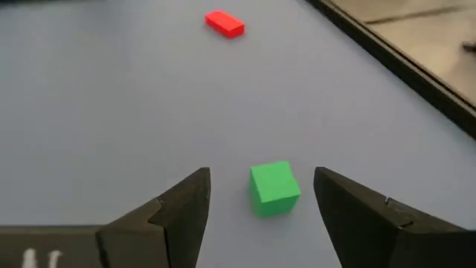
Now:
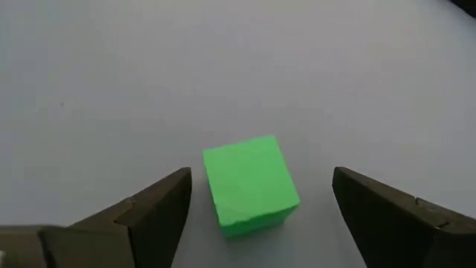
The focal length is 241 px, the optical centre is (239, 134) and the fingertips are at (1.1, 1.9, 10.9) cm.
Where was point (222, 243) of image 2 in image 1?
[256, 218]
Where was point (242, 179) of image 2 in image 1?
[271, 180]
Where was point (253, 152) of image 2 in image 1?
[277, 167]
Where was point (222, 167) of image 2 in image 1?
[262, 174]
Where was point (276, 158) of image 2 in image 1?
[288, 170]
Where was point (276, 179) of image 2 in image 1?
[288, 181]
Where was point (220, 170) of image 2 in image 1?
[261, 175]
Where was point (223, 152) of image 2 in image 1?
[262, 166]
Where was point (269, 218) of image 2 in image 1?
[285, 202]
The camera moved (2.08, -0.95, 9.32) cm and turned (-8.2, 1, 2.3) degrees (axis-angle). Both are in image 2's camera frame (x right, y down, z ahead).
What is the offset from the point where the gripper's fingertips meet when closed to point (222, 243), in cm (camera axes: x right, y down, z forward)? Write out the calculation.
Match in image 1: (256, 218)
Lens distortion: small
Without the rotation = (256, 218) rotated by (8.2, -1, -2.3) degrees = (254, 180)
Parallax in y = 180 - 243 = -63 px
Pixels from centre = 180 - 134 = 46 px
Depth = (focal length · move down - pixels from centre · move ahead) / parallax = (241 · (-0.95) - 46 · 9.32) / (-63) = (-228.95 - 428.72) / (-63) = -657.67 / (-63) = 10.4 cm
Right of the camera = (x - centre x) · depth / focal length = (222 - 239) · 10.4 / 241 = -0.7 cm
Down from the camera = (y - centre y) · depth / focal length = (243 - 134) · 10.4 / 241 = 4.7 cm
Offset = (right, down, depth) - fingertips = (-0.7, 4.7, 10.4) - (1.1, 1.9, 10.9) = (-1.8, 2.8, -0.5) cm
Would closing now pinch that exact spot? no
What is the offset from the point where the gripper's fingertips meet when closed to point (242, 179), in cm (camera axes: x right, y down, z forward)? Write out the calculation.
Match in image 1: (271, 180)
Lens distortion: small
Without the rotation = (271, 180) rotated by (8.2, -1, -2.3) degrees = (267, 144)
Parallax in y = 144 - 179 = -35 px
Pixels from centre = 144 - 134 = 10 px
Depth = (focal length · move down - pixels from centre · move ahead) / parallax = (241 · (-0.95) - 10 · 9.32) / (-35) = (-228.95 - 93.2) / (-35) = -322.15 / (-35) = 9.2 cm
Right of the camera = (x - centre x) · depth / focal length = (242 - 239) · 9.2 / 241 = 0.1 cm
Down from the camera = (y - centre y) · depth / focal length = (179 - 134) · 9.2 / 241 = 1.7 cm
Offset = (right, down, depth) - fingertips = (0.1, 1.7, 9.2) - (1.1, 1.9, 10.9) = (-1.0, -0.2, -1.7) cm
Would closing now pinch that exact spot? yes
